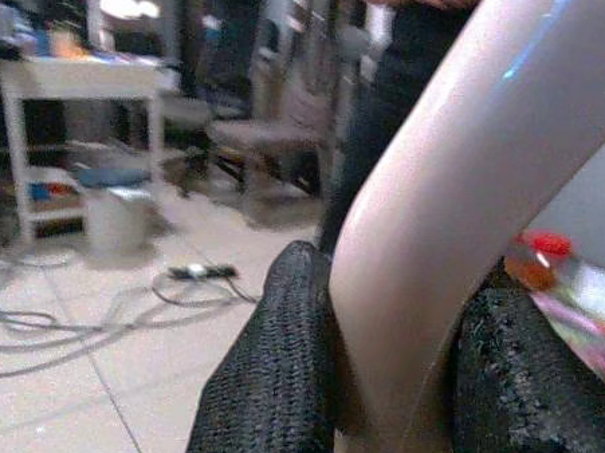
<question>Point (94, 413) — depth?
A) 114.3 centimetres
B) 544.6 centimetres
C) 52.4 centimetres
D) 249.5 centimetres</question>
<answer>A)</answer>
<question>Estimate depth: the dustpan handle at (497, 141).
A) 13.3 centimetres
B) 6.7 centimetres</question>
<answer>B)</answer>
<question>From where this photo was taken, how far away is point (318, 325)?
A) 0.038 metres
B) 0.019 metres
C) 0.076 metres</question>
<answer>C)</answer>
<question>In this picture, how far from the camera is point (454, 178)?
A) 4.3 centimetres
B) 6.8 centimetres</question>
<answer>B)</answer>
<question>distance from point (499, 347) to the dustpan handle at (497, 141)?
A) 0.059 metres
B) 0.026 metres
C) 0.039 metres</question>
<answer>B)</answer>
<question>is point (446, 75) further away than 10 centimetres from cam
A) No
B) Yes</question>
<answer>A)</answer>
